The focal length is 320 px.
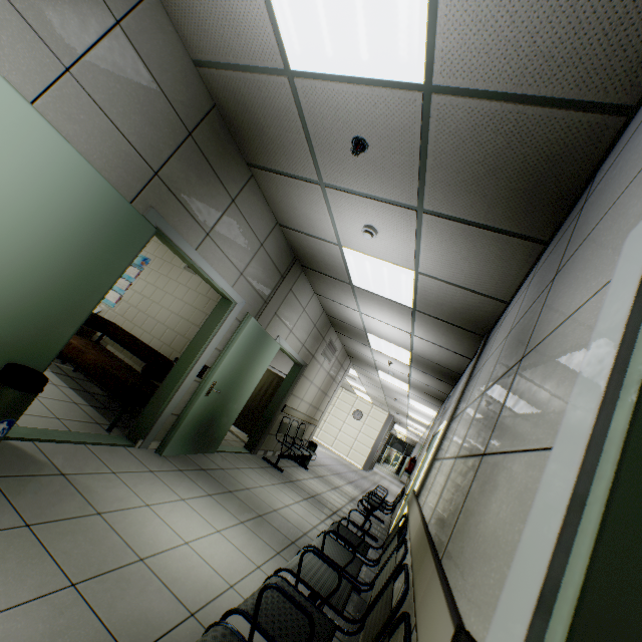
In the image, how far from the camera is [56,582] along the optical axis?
5.49 feet

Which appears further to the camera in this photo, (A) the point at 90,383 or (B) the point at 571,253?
(A) the point at 90,383

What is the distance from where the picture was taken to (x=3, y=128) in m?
1.74

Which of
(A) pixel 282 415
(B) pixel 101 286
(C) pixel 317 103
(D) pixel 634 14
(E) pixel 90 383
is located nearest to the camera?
(D) pixel 634 14

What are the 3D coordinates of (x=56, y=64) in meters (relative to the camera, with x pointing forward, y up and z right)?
(1.97, 1.57, -1.62)

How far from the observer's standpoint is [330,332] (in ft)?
25.6

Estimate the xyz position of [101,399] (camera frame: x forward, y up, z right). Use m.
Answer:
(4.67, -1.15, -3.19)

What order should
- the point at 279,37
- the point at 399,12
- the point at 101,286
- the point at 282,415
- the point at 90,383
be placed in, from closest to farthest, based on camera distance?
the point at 399,12
the point at 279,37
the point at 101,286
the point at 90,383
the point at 282,415

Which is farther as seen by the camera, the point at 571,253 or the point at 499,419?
the point at 571,253

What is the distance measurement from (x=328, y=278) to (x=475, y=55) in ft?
12.1

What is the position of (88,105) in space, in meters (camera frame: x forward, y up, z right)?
(2.18, 1.46, -1.58)

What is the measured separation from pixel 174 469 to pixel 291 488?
2.75 m

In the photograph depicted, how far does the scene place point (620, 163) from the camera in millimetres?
1359

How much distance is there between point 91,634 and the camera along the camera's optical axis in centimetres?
153

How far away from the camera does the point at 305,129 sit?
2645mm

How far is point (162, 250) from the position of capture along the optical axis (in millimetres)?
6047

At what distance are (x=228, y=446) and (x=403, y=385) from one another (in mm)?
5398

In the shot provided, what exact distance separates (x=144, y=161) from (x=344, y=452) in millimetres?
17515

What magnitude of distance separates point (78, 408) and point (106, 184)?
2961 millimetres

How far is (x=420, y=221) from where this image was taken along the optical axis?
288cm

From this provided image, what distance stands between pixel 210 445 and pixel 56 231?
12.3ft

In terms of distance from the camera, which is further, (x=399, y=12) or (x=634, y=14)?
(x=399, y=12)

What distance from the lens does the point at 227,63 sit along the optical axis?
97.1 inches
